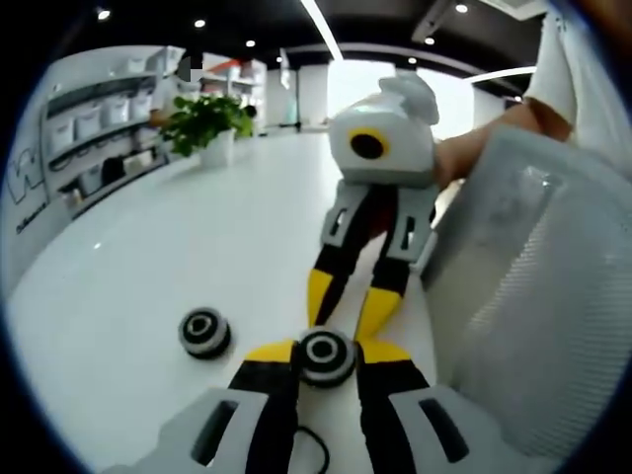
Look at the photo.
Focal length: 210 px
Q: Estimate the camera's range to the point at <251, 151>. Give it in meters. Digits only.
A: 0.917
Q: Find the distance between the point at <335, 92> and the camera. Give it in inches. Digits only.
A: 156.8
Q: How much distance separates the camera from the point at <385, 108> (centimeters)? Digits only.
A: 10.3
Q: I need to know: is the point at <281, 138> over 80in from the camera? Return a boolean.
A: false
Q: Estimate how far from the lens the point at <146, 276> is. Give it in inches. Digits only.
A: 7.6
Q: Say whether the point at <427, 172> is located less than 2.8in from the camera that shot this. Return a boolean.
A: false
